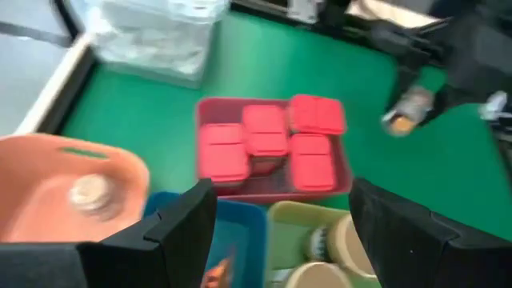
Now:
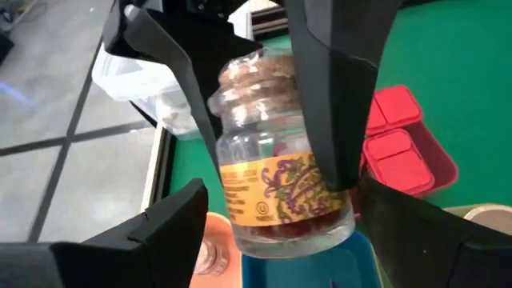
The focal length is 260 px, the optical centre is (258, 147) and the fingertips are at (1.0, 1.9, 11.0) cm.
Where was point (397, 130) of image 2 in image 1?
[322, 136]
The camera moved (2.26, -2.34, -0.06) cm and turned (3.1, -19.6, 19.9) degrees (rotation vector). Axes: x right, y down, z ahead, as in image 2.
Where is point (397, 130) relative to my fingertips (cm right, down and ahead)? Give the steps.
In image 1: (322, 136)
Lens distortion: small
Without the rotation = (322, 136) rotated by (-3.1, 19.6, -19.9) degrees = (420, 108)
Parallax in x = 420 - 397 = 23 px
Pixels from centre = 420 - 258 = 162 px
Depth = (focal length * move right - pixels from centre * move ahead) / parallax = (260 * 2.26 - 162 * (-0.06)) / 23 = (587.6 - (-9.72)) / 23 = 597.32 / 23 = 26.0 cm
Right of the camera = (x - centre x) * depth / focal length = (397 - 258) * 26.0 / 260 = 13.9 cm
Down from the camera = (y - centre y) * depth / focal length = (130 - 147) * 26.0 / 260 = -1.7 cm
Offset = (right, down, depth) - fingertips = (13.9, -1.7, 26.0) - (1.0, 1.9, 11.0) = (12.9, -3.6, 15.0) cm
Between the fingers? no
